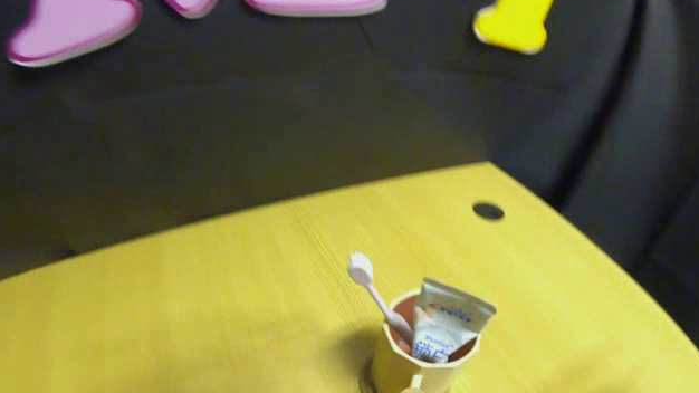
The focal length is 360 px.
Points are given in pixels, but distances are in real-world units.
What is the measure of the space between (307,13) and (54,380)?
0.52 m

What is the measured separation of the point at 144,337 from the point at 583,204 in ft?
3.01

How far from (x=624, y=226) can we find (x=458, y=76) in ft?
2.02

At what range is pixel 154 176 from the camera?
374 mm

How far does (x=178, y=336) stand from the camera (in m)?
0.33

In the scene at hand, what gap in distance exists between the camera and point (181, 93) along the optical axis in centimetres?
31.9

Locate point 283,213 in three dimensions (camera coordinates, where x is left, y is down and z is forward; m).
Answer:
(0.097, 0.027, 0.519)

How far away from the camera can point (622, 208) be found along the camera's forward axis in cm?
66.9

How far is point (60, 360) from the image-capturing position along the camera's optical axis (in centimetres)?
27.4

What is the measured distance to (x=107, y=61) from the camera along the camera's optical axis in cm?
25.6

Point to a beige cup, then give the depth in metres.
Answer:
[403,368], 0.224 metres

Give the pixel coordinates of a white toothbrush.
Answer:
[364, 277]

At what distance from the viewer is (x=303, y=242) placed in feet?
1.54

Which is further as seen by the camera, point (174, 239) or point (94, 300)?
point (174, 239)

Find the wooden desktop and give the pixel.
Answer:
(158,350)

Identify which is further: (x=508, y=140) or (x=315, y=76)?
(x=508, y=140)

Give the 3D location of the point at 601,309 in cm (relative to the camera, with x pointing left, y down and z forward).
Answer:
(-33.3, 14.5, 36.0)

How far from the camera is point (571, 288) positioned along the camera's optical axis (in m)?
0.39

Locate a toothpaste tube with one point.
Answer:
[447, 323]

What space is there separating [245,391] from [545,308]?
0.35 metres

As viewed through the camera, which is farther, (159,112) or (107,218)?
(107,218)
